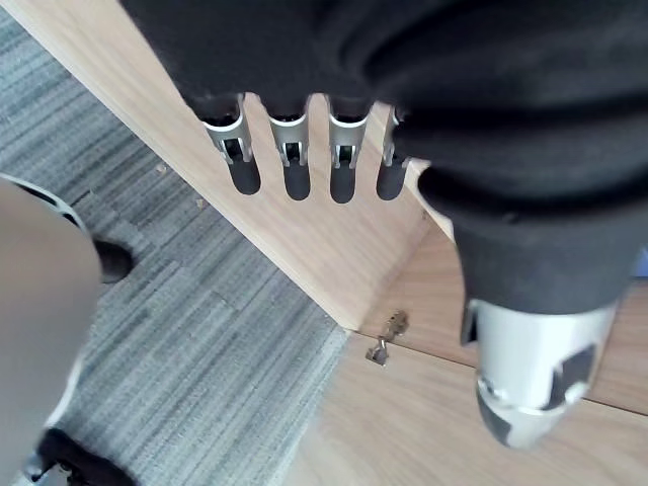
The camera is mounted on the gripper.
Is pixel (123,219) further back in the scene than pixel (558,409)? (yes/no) yes
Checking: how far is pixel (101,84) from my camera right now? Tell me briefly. Estimated at 475 mm.
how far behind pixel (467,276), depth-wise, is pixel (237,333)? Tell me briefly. 517 mm behind.
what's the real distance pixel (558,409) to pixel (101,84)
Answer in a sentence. I'd say 646 mm.
